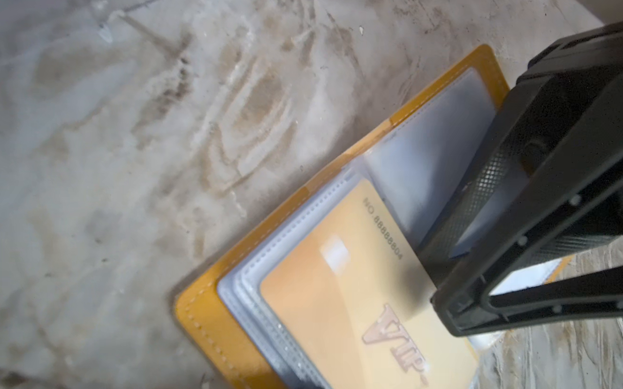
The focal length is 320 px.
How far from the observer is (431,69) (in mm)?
188

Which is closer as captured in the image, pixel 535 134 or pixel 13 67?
pixel 13 67

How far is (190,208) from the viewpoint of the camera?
94 millimetres

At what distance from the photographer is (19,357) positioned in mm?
66

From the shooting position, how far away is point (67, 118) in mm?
83

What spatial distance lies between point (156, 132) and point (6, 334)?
57mm

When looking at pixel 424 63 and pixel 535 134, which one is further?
pixel 424 63

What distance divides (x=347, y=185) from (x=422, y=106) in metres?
0.053

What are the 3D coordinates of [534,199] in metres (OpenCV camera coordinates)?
(0.061, 0.002, 0.089)

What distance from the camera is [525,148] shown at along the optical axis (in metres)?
0.117

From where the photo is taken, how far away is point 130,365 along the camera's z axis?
76 mm

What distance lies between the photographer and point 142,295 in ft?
0.267

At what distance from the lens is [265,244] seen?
93mm

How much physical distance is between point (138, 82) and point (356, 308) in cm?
9.2

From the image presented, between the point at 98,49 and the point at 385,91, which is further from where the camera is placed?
the point at 385,91

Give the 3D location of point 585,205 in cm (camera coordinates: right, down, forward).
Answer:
(6.9, 0.3, 8.3)

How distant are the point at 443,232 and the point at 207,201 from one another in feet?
0.272
